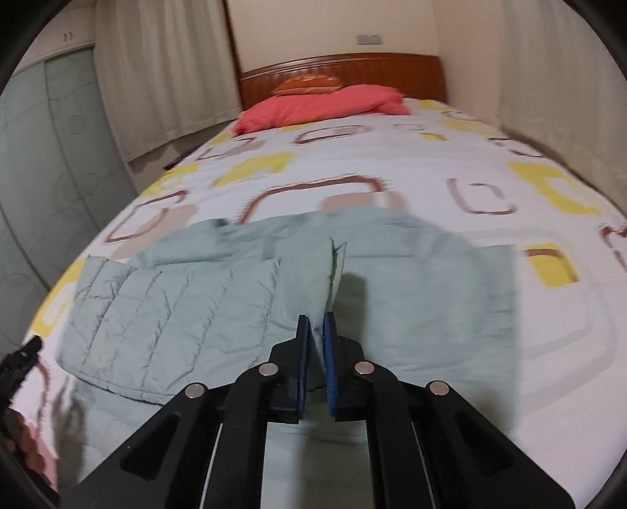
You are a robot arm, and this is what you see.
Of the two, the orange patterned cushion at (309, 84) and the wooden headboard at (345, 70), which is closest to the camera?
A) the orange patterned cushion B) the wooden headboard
A) the orange patterned cushion
